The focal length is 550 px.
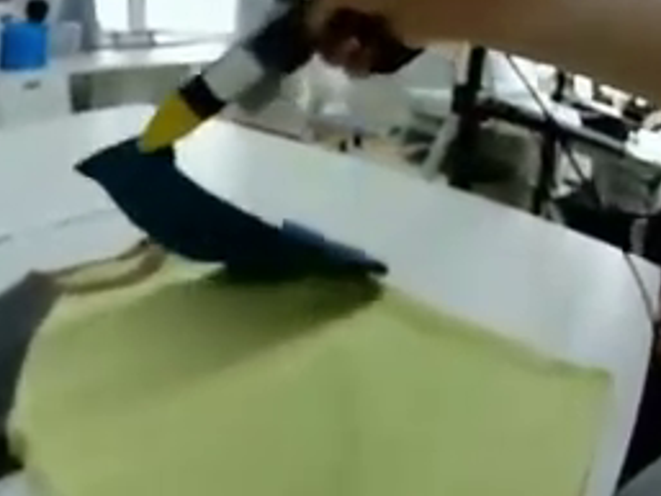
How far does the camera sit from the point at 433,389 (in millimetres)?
374

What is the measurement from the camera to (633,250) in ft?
5.15

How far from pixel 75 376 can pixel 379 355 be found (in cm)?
21.2

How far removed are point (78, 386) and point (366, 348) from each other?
20.4cm

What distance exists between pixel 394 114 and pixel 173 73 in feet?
5.84

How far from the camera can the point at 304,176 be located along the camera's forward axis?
0.80 metres

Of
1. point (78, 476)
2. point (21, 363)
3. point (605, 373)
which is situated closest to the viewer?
point (78, 476)

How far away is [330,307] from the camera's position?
437 mm

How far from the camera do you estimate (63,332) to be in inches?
13.69

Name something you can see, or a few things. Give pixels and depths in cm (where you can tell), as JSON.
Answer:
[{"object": "blue sleeve", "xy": [212, 217]}, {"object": "yellow T-shirt", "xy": [302, 456], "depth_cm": 29.6}]

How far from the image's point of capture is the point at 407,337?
0.42 meters

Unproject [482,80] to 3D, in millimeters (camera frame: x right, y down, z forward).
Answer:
(305, -317, 994)

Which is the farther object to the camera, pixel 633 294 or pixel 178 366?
pixel 633 294

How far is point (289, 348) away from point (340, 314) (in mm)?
65

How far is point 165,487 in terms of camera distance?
251mm

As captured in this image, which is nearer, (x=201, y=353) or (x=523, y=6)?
(x=523, y=6)

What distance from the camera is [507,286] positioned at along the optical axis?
1.763ft

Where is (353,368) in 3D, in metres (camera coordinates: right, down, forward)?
(0.018, 0.082, 0.372)
